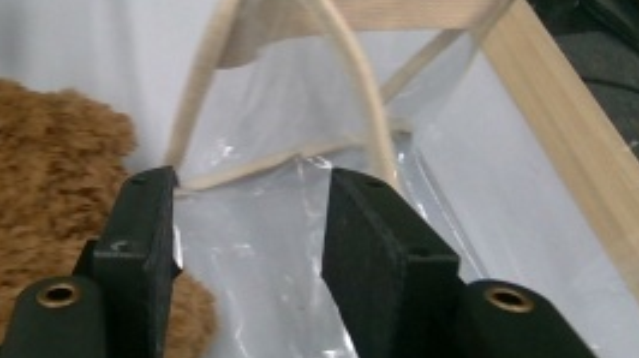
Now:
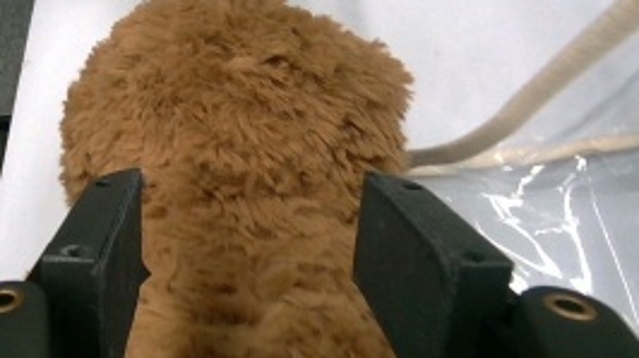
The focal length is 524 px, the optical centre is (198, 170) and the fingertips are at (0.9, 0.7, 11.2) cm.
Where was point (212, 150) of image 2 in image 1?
out of view
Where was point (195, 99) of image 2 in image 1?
out of view
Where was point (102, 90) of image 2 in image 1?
out of view
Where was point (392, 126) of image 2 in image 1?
[106, 164]
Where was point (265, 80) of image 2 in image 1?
out of view
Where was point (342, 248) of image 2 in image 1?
[48, 256]
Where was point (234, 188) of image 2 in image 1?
out of view
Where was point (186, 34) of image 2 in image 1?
out of view
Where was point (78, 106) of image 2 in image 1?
out of view
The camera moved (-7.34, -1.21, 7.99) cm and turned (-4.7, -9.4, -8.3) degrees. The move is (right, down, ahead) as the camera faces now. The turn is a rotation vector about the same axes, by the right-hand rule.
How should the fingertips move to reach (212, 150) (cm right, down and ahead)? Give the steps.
Match in image 1: out of view, so can't triangulate
Depth by eye ≈ 15.9 cm
Right of the camera = (x − centre x) × depth / focal length = (212 − 198) × 15.9 / 524 = 0.4 cm
Down from the camera = (y − centre y) × depth / focal length = (150 − 170) × 15.9 / 524 = -0.6 cm
From the fingertips = (right, down, depth) − fingertips = (0.4, -0.6, 15.9) − (0.9, 0.7, 11.2) = (-0.5, -1.3, 4.7) cm
Between the fingers? no
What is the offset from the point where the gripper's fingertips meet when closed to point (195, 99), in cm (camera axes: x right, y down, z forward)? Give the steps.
Match in image 1: out of view, so can't triangulate
Depth by eye ≈ 16.0 cm
Right of the camera = (x − centre x) × depth / focal length = (195 − 198) × 16.0 / 524 = -0.1 cm
Down from the camera = (y − centre y) × depth / focal length = (99 − 170) × 16.0 / 524 = -2.2 cm
From the fingertips = (right, down, depth) − fingertips = (-0.1, -2.2, 16.0) − (0.9, 0.7, 11.2) = (-1.0, -2.9, 4.8) cm
Between the fingers? no
